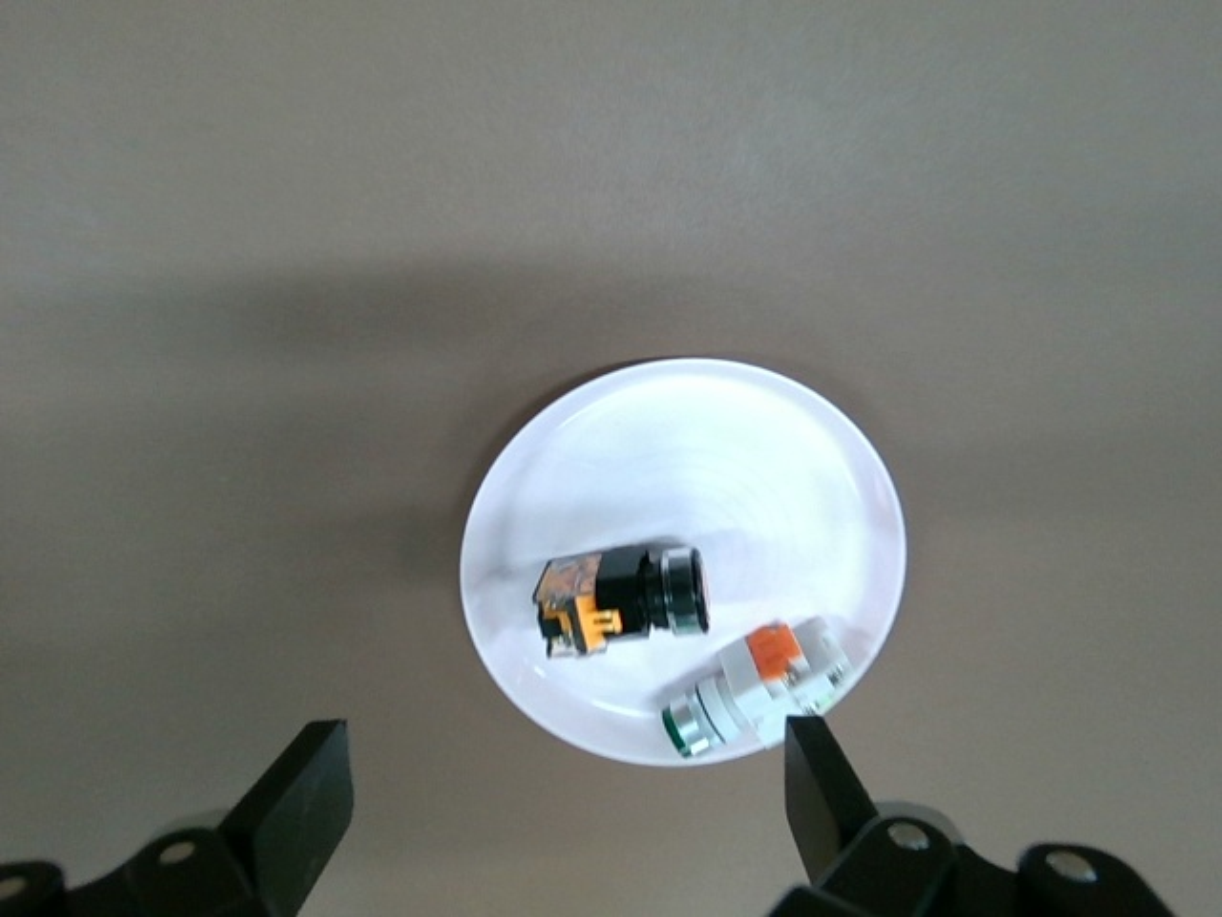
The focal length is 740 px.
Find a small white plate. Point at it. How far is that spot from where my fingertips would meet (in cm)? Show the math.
Where the fingertips would meet: pixel (566, 730), depth ≈ 16.4 cm
Small white plate: pixel (718, 457), depth ≈ 30.7 cm
Ahead = object depth - fingertip depth = 30.7 - 16.4 = 14.3 cm
Right of the fingertips ≈ 5.4 cm
Down from the fingertips ≈ -6.1 cm
Straight-line distance = √(ahead² + right² + down²) = √(14.3² + 5.4² + (-6.1)²) = 16.5 cm
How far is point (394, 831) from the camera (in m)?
0.360
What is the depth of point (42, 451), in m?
0.297
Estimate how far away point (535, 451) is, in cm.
29.9
